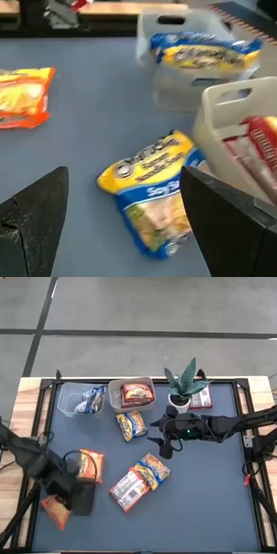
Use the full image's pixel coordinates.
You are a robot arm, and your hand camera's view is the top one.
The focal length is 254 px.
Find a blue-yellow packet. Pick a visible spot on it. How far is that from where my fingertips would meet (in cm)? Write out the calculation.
Where the fingertips would meet: at (131, 180), depth ≈ 10.9 cm
Blue-yellow packet: at (158, 195), depth ≈ 25.2 cm
Forward = object depth - fingertip depth = 25.2 - 10.9 = 14.3 cm
Right of the fingertips ≈ 4.1 cm
Down from the fingertips ≈ 4.0 cm
Distance = sqrt(forward^2 + right^2 + down^2) = sqrt(14.3^2 + 4.1^2 + 4.0^2) = 15.4 cm
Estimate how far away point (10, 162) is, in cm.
29.6
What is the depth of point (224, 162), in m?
0.27
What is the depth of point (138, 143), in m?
0.34
